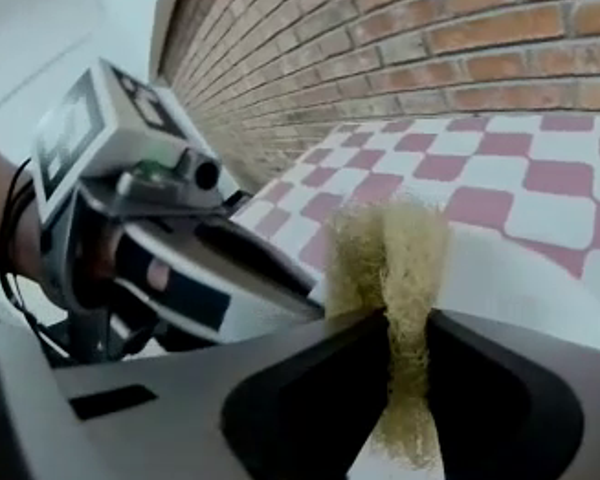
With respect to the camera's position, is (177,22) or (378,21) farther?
(177,22)

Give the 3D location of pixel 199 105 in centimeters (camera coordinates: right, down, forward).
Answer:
(-79.0, -93.3, 195.4)

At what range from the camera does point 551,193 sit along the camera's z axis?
8.69 inches

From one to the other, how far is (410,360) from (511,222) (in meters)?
0.235

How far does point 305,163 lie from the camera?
679mm

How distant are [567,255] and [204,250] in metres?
0.284

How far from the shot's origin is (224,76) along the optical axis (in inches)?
47.20

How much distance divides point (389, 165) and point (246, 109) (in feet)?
3.417

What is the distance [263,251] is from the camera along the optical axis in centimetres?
17.8

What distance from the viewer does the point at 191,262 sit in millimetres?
120

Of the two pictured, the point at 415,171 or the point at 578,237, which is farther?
the point at 415,171

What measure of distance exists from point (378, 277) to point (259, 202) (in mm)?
581

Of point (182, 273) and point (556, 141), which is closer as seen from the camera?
point (182, 273)

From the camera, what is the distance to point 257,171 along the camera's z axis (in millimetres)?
1988

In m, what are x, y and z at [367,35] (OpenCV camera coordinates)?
(0.112, -0.415, 0.459)

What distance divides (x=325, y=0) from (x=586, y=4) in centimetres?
50.8

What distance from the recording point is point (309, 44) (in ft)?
2.018

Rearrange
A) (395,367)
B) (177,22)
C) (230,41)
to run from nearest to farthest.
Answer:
1. (395,367)
2. (230,41)
3. (177,22)

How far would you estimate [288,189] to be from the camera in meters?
0.628

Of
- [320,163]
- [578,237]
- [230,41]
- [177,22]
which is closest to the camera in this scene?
[578,237]

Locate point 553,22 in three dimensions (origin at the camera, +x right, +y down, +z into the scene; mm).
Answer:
(315, -284, 185)

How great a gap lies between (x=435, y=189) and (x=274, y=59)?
0.725 m

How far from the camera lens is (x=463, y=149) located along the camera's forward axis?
366 millimetres
